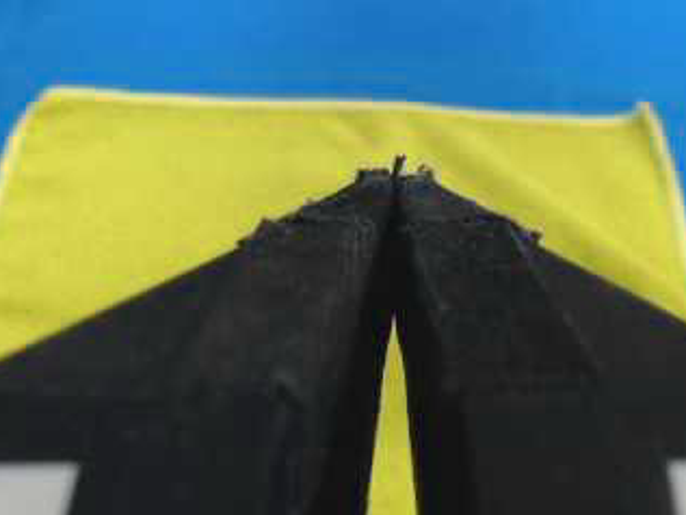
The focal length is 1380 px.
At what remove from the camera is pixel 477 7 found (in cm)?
63.7

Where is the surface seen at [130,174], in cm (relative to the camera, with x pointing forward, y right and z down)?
(55.0, -8.4, -3.3)

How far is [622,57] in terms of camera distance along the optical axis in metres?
0.611

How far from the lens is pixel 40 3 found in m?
0.648

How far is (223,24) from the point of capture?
63.2 centimetres

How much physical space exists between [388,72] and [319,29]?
0.044 meters

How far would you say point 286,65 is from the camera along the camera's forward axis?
0.611m

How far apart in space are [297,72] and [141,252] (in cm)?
13.5

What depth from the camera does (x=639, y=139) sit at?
0.566 meters

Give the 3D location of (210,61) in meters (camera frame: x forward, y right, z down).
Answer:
(0.615, -0.059, -0.088)

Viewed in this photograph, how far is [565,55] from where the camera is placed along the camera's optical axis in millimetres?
613

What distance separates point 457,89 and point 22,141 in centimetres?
18.6

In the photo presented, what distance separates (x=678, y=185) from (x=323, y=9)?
193 mm

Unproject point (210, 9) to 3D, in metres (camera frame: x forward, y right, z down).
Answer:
(0.641, -0.062, -0.116)

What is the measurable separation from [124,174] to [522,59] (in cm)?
18.6

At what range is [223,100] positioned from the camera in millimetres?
588

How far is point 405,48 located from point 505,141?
81mm

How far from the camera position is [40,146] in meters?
0.571
